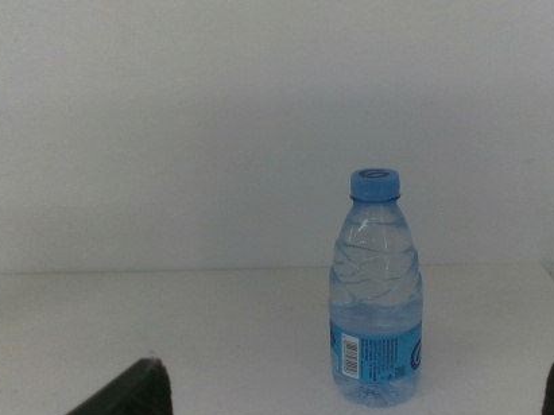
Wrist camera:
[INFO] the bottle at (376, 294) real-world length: 162 mm
